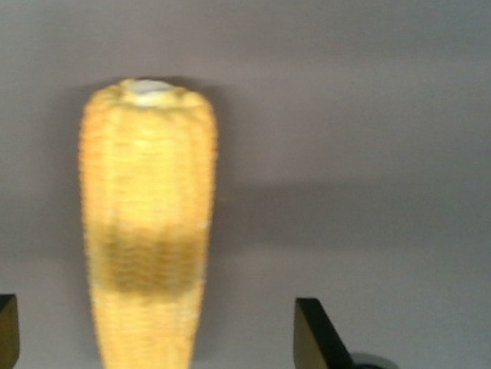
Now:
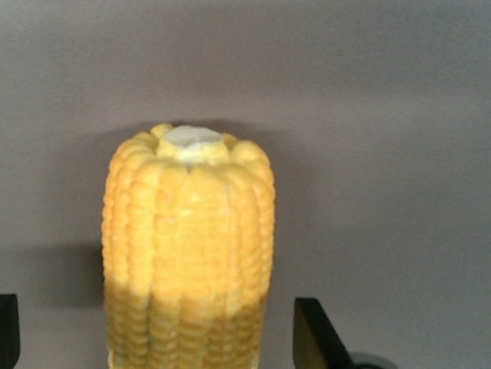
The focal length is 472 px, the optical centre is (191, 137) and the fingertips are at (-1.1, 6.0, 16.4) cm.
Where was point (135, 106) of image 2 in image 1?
[109, 64]
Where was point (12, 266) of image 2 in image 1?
[1, 204]
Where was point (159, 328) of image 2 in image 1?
[123, 232]
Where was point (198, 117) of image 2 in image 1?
[161, 74]
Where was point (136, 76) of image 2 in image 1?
[110, 40]
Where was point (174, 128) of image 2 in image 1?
[137, 81]
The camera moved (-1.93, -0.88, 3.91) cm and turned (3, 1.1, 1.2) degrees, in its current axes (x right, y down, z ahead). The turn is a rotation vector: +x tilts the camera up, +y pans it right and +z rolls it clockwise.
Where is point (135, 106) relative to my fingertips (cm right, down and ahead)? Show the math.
Same point in image 1: (109, 64)
Lens distortion: small
With the camera's turn undone = (109, 64) rotated by (-3, -1.1, -1.2) degrees = (99, 91)
Shift in x = 99 − 135 = -36 px
Pixels from centre = 99 − 191 = -92 px
Depth = (focal length × move right − pixels from centre × move ahead) ÷ shift = (472 × (-1.93) − (-92) × 3.91) ÷ (-36) = (-910.96 − (-359.72)) ÷ (-36) = -551.24 ÷ (-36) = 15.3 cm
Right of the camera = (x − centre x) × depth ÷ focal length = (135 − 191) × 15.3 ÷ 472 = -1.8 cm
Down from the camera = (y − centre y) × depth ÷ focal length = (106 − 137) × 15.3 ÷ 472 = -1.0 cm
Offset = (right, down, depth) − fingertips = (-1.8, -1.0, 15.3) − (-1.1, 6.0, 16.4) = (-0.7, -7.0, -1.1) cm
Is that point where the fingertips would close? no
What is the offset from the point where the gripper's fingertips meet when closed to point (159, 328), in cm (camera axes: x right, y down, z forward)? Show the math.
Same point in image 1: (123, 232)
Lens distortion: small
With the camera's turn undone = (123, 232) rotated by (-3, -1.1, -1.2) degrees = (115, 260)
Shift in y = 260 − 328 = -68 px
Pixels from centre = 260 − 137 = 123 px
Depth = (focal length × move down − pixels from centre × move ahead) ÷ shift = (472 × (-0.88) − 123 × 3.91) ÷ (-68) = (-415.36 − 480.93) ÷ (-68) = -896.29 ÷ (-68) = 13.2 cm
Right of the camera = (x − centre x) × depth ÷ focal length = (159 − 191) × 13.2 ÷ 472 = -0.9 cm
Down from the camera = (y − centre y) × depth ÷ focal length = (328 − 137) × 13.2 ÷ 472 = 5.3 cm
Offset = (right, down, depth) − fingertips = (-0.9, 5.3, 13.2) − (-1.1, 6.0, 16.4) = (0.2, -0.7, -3.2) cm
Is that point where the fingertips would close? maybe
